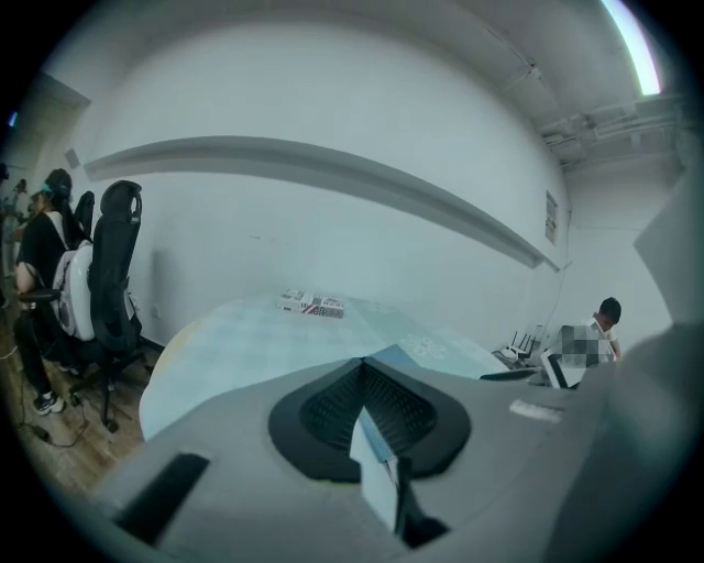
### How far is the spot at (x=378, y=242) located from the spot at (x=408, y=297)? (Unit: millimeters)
About 406 millimeters

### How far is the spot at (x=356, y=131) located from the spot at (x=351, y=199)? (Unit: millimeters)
About 361 millimeters

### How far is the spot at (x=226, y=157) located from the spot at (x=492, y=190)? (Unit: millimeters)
About 1707 millimeters

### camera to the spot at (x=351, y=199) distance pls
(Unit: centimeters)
About 87.4 centimeters

